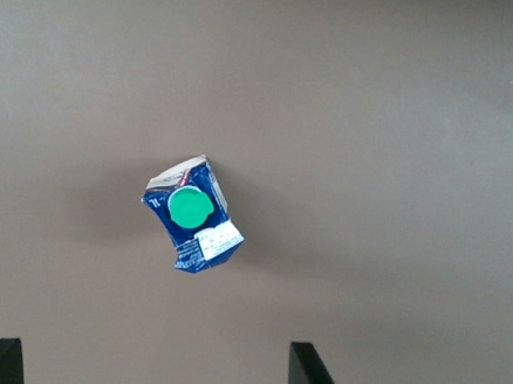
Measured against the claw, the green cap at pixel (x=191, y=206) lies right.
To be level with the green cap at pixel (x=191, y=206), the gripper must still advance 20.7 centimetres.
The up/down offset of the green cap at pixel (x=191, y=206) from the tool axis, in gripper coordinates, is 2.1 centimetres up.
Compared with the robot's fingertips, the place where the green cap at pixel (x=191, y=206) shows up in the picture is higher.
